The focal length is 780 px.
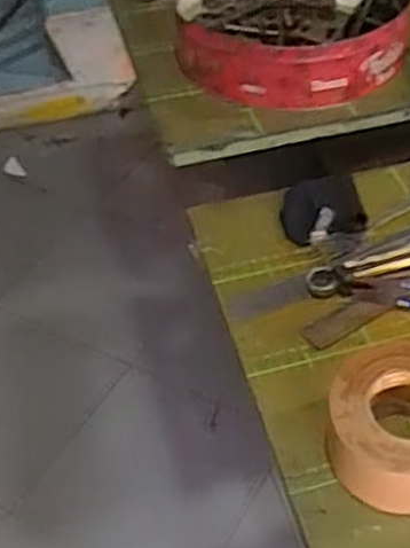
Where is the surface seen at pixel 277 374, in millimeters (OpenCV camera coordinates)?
(55, 75, 583)

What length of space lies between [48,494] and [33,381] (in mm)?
286

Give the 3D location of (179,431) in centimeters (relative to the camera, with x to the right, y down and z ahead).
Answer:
(-5.3, 33.2, 166.1)

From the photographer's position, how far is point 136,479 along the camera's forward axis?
5.303ft

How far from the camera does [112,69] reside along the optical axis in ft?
7.47

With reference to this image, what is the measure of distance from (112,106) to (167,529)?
53.28 inches

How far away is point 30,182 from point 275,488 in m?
1.19

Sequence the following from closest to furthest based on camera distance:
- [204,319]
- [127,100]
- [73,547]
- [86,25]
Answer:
[73,547] < [204,319] < [86,25] < [127,100]

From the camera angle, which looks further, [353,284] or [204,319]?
[204,319]

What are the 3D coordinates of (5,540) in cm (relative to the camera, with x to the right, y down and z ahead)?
(-38.7, 51.9, 156.7)

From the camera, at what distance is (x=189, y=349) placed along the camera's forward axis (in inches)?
69.90

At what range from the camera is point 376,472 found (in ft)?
1.53

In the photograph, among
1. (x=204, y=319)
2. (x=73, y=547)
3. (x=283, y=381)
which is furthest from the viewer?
(x=204, y=319)

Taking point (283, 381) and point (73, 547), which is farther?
point (73, 547)

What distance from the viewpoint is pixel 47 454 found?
1688 millimetres

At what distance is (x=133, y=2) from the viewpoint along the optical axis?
100.3 cm

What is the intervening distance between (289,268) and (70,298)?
1350 millimetres

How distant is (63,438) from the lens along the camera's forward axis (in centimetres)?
171.2

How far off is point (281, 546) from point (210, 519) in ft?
0.53

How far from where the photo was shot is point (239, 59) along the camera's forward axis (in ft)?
2.60

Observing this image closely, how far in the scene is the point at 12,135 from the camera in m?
2.34

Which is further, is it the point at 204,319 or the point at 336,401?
the point at 204,319

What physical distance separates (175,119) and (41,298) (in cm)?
119.0
